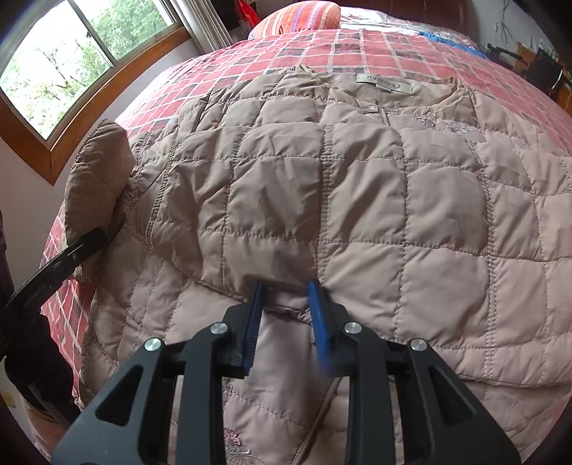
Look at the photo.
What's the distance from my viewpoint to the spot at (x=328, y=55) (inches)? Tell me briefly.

9.6 inches from the camera.

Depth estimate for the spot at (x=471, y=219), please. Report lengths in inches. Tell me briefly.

3.4 inches, roughly.

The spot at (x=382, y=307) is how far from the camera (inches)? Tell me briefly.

About 3.7 inches from the camera.

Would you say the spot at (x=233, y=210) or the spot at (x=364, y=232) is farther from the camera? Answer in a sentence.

The spot at (x=233, y=210) is deeper.

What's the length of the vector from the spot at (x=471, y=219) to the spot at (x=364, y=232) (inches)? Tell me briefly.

Around 2.5 inches, point to point.

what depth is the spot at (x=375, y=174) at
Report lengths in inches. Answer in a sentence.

The spot at (x=375, y=174) sits about 4.3 inches away.

